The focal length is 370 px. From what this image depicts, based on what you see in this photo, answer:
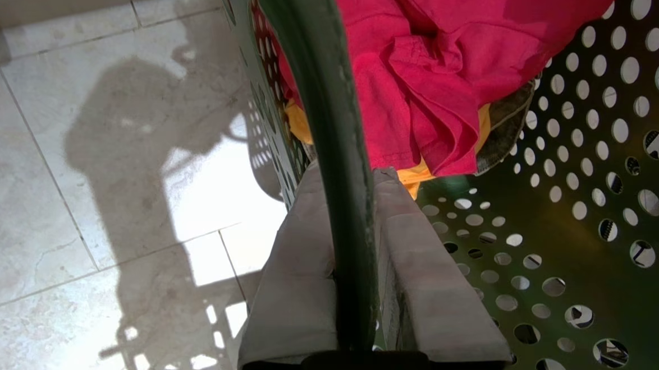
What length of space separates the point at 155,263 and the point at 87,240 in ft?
0.373

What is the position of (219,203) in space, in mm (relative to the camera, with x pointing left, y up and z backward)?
(195, -33, -641)

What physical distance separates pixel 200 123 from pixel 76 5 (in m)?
0.229

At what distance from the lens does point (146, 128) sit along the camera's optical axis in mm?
591

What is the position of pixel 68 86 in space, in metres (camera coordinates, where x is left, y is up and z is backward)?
(0.403, 0.152, -0.552)

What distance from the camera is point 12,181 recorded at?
1.792 ft

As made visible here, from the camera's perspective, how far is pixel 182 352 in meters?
0.663

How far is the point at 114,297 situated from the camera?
620mm

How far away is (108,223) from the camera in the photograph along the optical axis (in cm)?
59.8

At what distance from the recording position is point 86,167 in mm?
574

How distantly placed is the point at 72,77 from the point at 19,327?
1.373 ft

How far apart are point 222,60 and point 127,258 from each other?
14.82 inches

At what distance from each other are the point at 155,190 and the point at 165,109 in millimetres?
137

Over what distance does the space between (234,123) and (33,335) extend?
0.493m

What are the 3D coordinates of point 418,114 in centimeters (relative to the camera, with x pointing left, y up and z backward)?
(-5.4, 4.4, -22.7)

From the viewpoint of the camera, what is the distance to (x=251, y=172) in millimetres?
648

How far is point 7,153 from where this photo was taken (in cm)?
54.0

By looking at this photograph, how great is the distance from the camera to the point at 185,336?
2.164 ft
